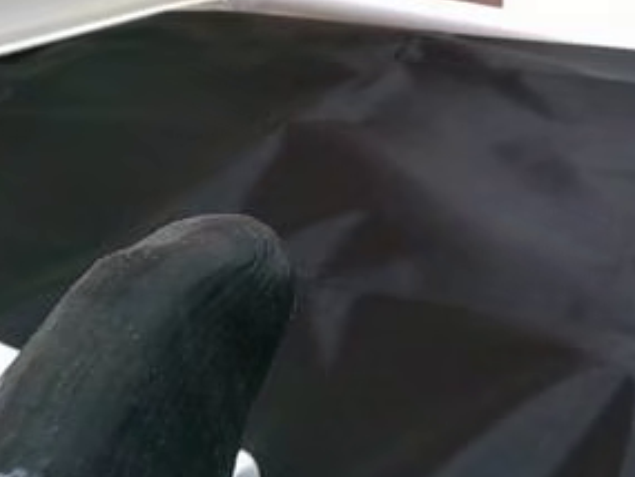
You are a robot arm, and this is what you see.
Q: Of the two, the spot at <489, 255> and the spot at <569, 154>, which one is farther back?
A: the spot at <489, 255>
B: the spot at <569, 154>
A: B
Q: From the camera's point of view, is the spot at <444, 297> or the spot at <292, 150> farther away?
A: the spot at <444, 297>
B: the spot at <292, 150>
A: B
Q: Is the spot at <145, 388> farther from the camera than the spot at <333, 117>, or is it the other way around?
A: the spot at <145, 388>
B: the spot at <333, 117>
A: B
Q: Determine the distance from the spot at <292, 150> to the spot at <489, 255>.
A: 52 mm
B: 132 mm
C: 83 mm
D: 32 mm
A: B
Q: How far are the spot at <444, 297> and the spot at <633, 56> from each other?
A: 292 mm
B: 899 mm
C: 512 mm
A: A
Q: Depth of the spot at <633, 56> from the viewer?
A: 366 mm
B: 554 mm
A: B
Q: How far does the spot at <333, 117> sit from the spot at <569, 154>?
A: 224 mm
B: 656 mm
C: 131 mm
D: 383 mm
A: C
